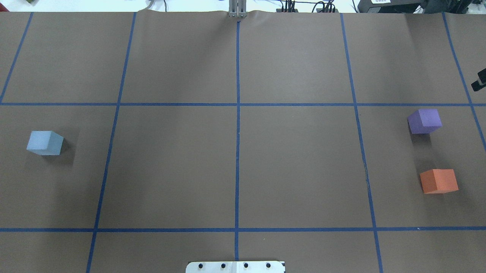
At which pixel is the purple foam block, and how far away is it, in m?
(421, 121), 0.820 m
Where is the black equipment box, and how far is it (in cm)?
(451, 6), 114.8 cm
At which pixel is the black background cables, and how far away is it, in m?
(290, 4), 1.131 m
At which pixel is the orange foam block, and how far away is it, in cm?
(433, 181), 76.1 cm
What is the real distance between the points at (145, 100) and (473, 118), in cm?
110.7
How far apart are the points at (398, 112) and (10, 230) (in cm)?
123.2
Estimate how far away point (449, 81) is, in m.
0.941
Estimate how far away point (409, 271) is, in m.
0.730
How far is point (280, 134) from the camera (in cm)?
86.3
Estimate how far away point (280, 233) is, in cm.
75.7
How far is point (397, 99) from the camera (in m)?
0.914
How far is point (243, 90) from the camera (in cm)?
92.4
